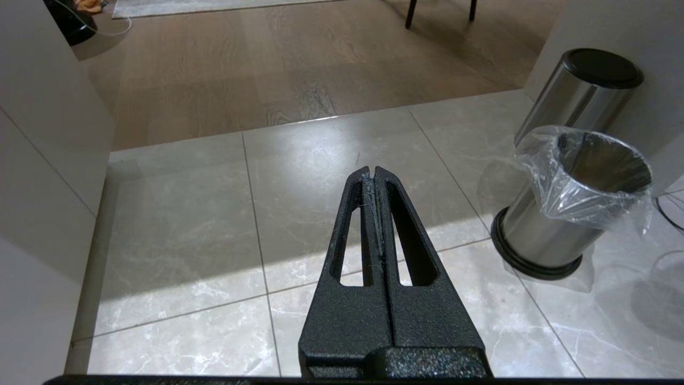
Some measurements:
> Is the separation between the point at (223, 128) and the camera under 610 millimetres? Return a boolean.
false
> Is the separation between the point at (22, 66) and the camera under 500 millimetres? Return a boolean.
false
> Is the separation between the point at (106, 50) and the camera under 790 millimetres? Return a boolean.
false
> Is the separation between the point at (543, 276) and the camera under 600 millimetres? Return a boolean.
false
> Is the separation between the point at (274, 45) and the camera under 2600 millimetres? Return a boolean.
true
